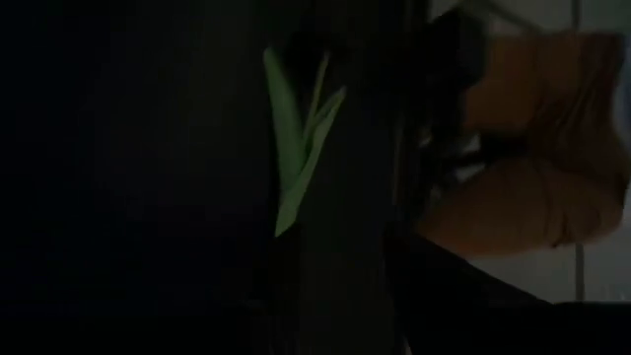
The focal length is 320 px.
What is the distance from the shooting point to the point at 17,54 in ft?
0.485

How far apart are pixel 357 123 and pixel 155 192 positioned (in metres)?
0.132

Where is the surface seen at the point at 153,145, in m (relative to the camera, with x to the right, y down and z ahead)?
(-0.086, -0.018, 0.167)

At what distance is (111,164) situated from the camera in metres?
0.159

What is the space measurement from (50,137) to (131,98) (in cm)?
4.0

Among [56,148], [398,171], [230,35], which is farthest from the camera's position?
[398,171]

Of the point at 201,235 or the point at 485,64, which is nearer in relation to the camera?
the point at 201,235

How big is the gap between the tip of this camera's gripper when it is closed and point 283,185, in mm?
82

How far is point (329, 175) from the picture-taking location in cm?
20.7

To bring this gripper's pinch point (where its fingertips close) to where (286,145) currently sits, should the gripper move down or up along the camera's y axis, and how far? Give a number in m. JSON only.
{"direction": "up", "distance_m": 0.040}

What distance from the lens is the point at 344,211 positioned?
0.209 m

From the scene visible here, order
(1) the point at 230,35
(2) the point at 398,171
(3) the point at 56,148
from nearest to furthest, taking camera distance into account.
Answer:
1. (3) the point at 56,148
2. (1) the point at 230,35
3. (2) the point at 398,171

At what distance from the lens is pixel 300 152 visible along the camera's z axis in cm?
18.9

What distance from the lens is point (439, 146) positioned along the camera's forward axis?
0.757 feet

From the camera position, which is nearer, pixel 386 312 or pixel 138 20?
pixel 138 20

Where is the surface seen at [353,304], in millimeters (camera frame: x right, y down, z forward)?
(23, 79, 204)

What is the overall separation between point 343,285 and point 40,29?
21.1 centimetres

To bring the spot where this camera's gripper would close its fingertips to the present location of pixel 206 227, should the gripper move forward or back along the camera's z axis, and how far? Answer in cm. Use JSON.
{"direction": "forward", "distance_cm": 6.4}

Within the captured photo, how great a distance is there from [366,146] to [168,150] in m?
0.125

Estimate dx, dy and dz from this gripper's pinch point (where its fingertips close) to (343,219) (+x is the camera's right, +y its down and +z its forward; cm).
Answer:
(0.7, 0.6, 9.8)

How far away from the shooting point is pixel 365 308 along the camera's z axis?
20.7cm

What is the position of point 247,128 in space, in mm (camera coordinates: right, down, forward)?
(-41, -31, 189)

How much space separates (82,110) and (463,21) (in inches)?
8.76

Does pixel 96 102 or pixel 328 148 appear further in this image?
pixel 328 148

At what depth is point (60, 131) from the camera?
0.497 feet

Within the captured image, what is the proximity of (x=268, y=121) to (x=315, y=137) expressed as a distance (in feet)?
0.100

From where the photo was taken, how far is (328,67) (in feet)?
0.673
